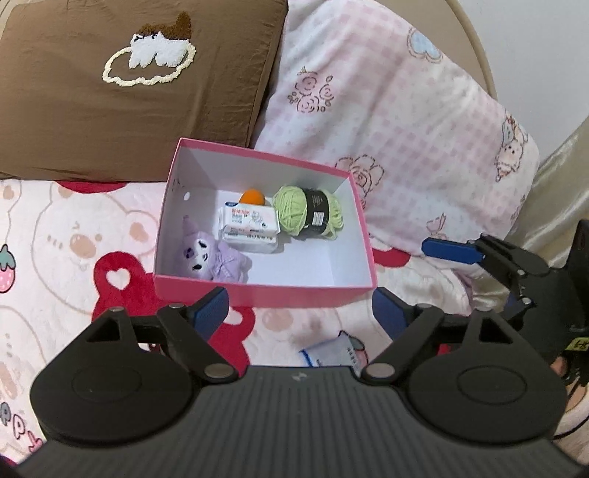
purple plush toy visible? Write 1 for yes and 0 for no.
1
How far do you reckon the small white packet near (331, 353) is from the spot at (214, 258)? Measure in cm. Leave out the unit.
22.4
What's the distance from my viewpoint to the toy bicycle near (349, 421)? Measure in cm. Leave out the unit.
can't see any toy bicycle
If you stretched a string from the orange ball near (252, 197) straight to the spot at (283, 32), how long would it be? Measure in cm. Leave out the unit.
27.9
Point to the pink checked pillow, then give the depth in cm.
(387, 121), 41.5 cm
Which is farther from the spot the photo was taken from, the spot at (375, 242) or the spot at (152, 53)?
spot at (375, 242)
